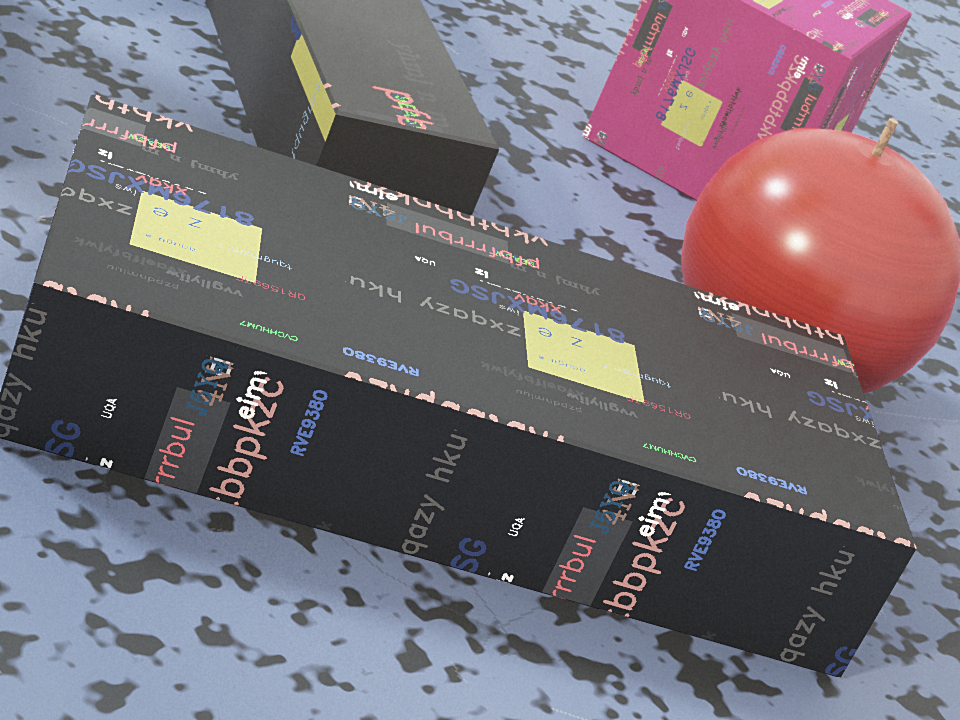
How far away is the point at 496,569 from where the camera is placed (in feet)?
1.495

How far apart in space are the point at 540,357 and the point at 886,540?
0.083 meters

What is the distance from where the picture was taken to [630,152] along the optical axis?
2.198ft

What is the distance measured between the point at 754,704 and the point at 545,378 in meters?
0.082

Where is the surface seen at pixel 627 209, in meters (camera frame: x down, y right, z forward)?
(-0.045, 0.044, 0.643)

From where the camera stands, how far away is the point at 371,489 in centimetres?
44.4

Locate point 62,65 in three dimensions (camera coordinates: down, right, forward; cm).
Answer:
(-8.0, -11.3, 58.5)

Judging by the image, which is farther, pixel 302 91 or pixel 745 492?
pixel 302 91

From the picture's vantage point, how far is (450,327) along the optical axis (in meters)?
0.460

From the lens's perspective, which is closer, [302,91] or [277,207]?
[277,207]

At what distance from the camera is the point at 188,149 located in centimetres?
48.5

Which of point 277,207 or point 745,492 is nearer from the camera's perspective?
point 745,492

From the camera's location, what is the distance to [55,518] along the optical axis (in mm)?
421

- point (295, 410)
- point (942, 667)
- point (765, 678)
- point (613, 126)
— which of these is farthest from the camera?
point (613, 126)

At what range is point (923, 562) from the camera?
1.742ft

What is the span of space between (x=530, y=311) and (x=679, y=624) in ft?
0.251

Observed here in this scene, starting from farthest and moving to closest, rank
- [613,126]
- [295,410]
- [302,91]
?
[613,126] > [302,91] > [295,410]

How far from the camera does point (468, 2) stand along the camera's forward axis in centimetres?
73.8

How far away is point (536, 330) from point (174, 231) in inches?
3.23

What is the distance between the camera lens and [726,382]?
48.6 centimetres

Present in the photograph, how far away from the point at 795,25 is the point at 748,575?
231 millimetres

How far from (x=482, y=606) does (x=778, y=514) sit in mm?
65

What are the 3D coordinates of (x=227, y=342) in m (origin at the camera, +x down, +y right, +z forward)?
(-0.003, -0.050, 0.425)
